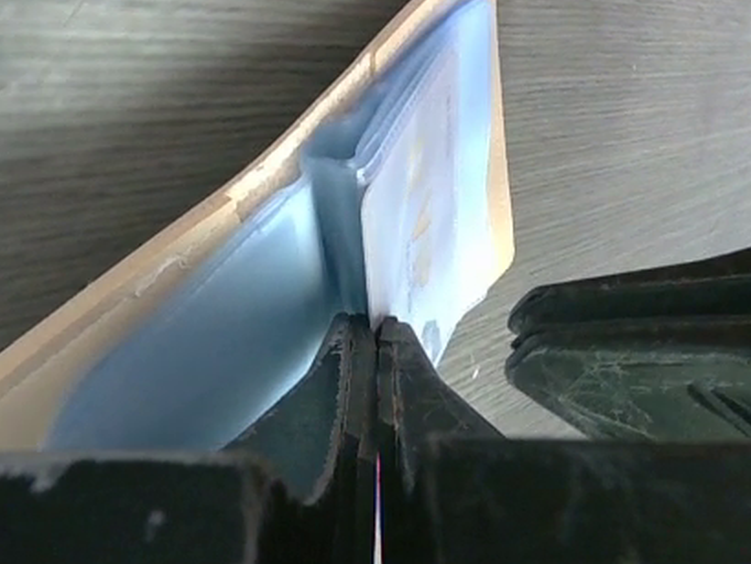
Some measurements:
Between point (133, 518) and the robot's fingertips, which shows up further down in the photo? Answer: Point (133, 518)
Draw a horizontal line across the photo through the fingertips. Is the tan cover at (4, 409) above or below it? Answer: Below
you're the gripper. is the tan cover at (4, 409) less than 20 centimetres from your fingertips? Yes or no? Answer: Yes
